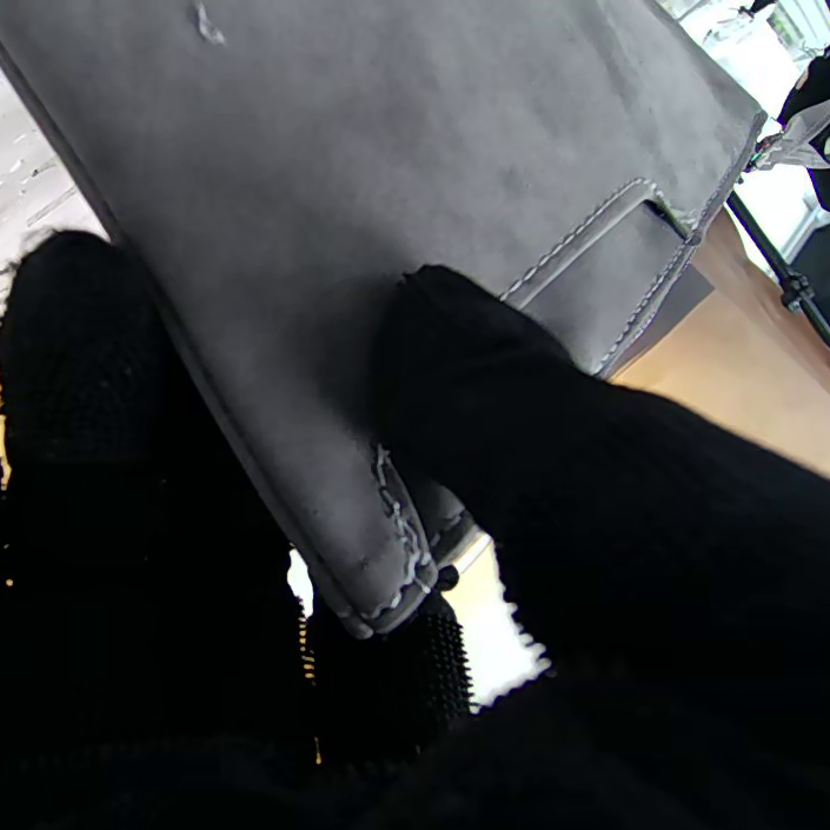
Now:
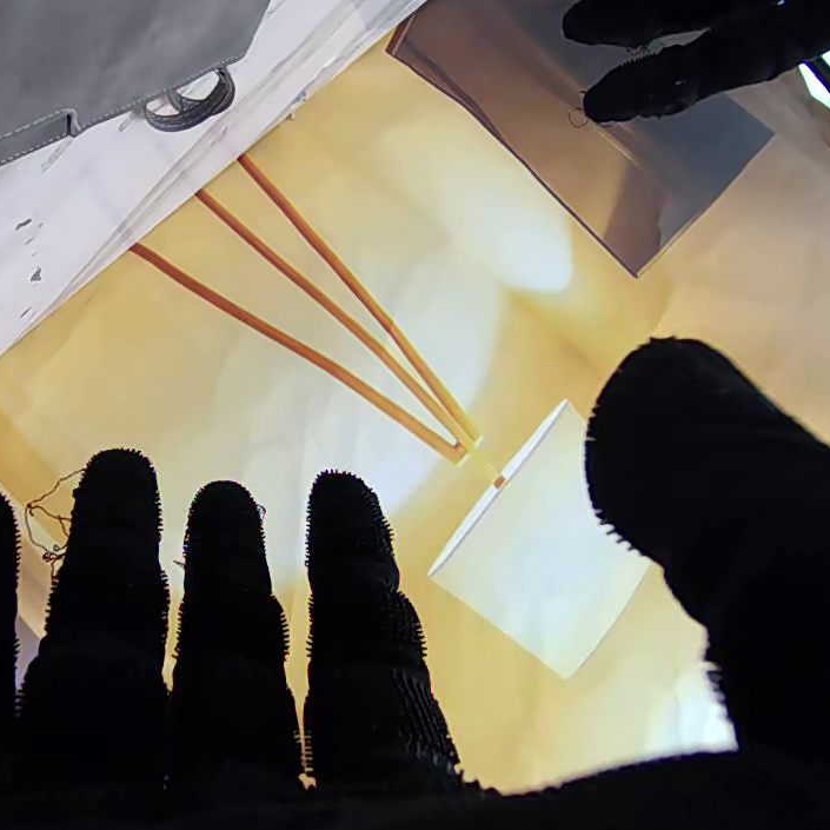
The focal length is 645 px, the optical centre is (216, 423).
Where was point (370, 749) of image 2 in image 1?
on the gripper
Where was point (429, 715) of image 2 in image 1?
on the gripper
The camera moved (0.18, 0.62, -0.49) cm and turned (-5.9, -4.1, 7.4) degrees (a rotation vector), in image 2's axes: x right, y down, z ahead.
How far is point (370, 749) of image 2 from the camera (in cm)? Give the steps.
Same point in image 1: it moves with the camera, so can't triangulate
Depth ≈ 9.1 cm
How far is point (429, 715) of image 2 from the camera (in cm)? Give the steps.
Same point in image 1: it moves with the camera, so can't triangulate
Depth ≈ 9.6 cm
